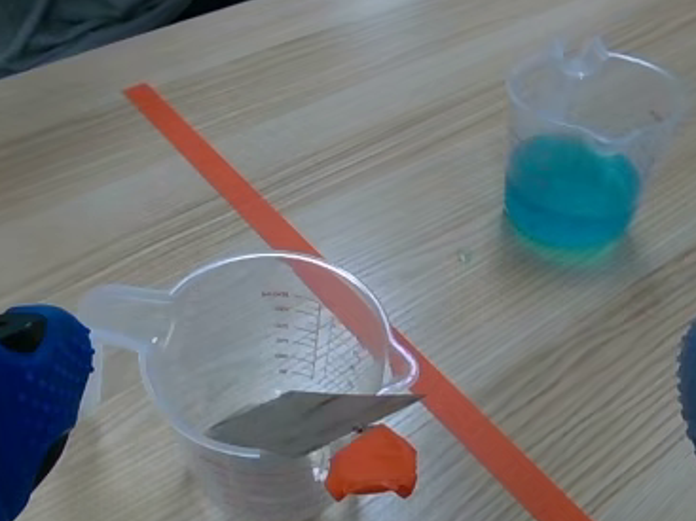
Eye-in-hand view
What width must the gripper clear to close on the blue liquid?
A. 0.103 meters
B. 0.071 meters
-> B.
